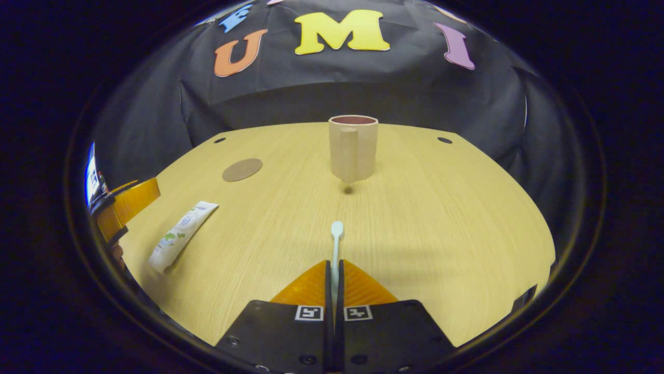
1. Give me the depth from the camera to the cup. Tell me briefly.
Approximately 195mm.
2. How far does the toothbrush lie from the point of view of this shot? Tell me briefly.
About 166mm from the camera.
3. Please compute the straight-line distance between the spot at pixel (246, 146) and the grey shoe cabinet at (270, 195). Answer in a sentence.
I don't see any grey shoe cabinet in this image.
